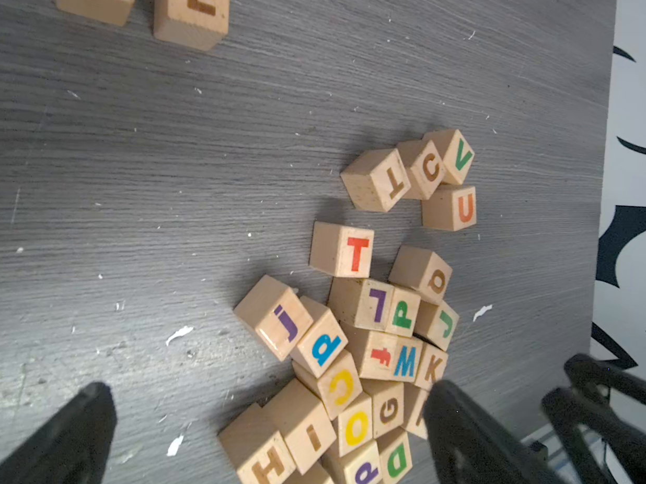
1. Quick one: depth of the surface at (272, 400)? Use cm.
23.5 centimeters.
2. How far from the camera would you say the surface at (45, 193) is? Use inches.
5.5 inches.
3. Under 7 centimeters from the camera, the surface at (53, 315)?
No.
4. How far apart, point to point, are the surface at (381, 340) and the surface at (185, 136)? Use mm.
177 millimeters.
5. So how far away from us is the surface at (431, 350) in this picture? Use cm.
29.1 centimeters.
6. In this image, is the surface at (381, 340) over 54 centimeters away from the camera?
No.
